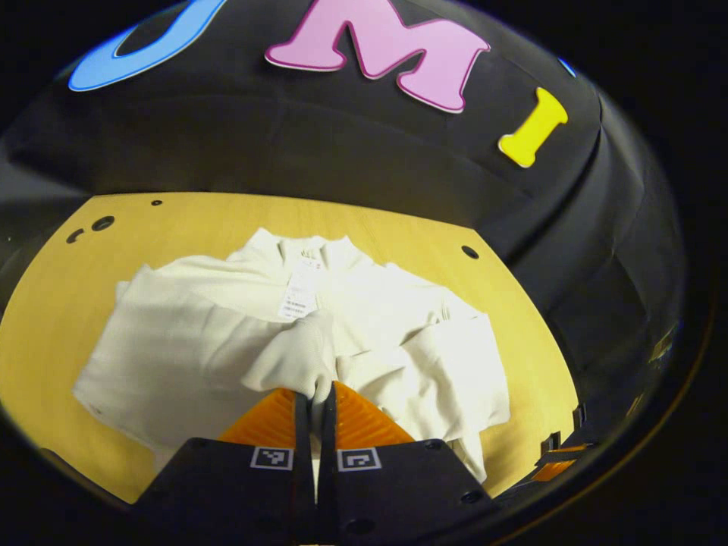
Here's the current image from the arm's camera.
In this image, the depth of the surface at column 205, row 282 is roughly ten inches.
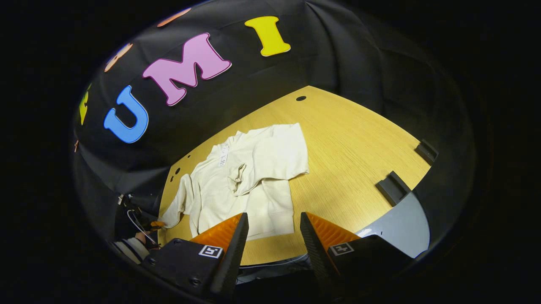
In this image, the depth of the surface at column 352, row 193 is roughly nine inches.
